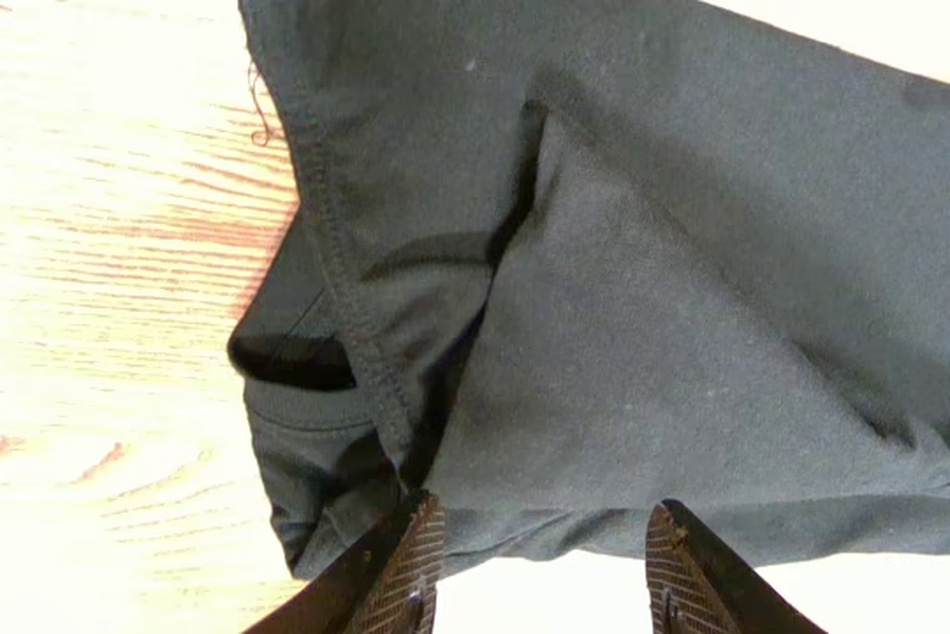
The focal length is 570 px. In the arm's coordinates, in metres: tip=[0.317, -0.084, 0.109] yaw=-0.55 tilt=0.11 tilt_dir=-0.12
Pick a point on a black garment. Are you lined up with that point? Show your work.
Black garment: at (694, 263)
Spot straight below the gripper: (514, 290)
Offset right in the picture ≈ 0.063 m
Offset up in the picture ≈ 0.009 m
Picture right, in the arm's axes = (cos(yaw), sin(yaw)) = (cos(-0.55), sin(-0.55)) = (0.853, -0.523)
Picture up, in the arm's axes = (-sin(yaw), cos(yaw)) = (0.523, 0.853)
Move = offset right × picture right + offset up × picture up = 0.063 × (0.853, -0.523) + 0.009 × (0.523, 0.853) = (0.058, -0.025) m
Target = tip + move = (0.317, -0.084) + (0.058, -0.025) = (0.375, -0.109) m
Length of the move = √(0.058² + (-0.025)²) = 0.063 m
Lined up (within 0.02 m)? 0.063 ≥ 0.02, so no
